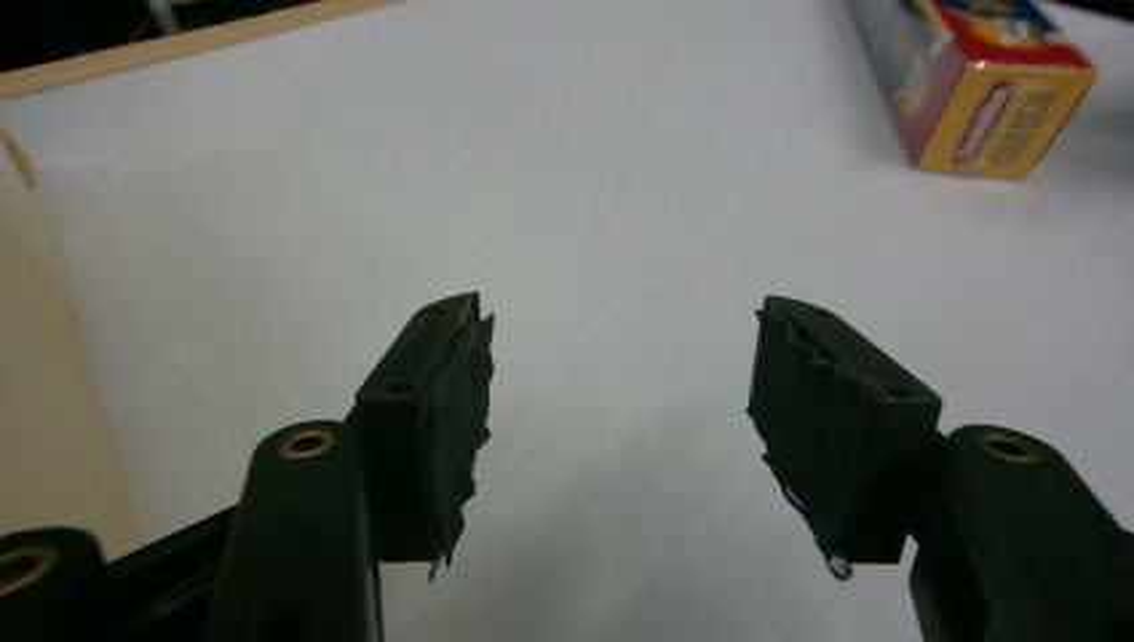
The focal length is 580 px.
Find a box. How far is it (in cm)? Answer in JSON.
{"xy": [985, 78], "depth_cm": 24.6}
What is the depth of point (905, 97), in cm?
29.9
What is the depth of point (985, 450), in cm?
6.7
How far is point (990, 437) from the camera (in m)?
0.07
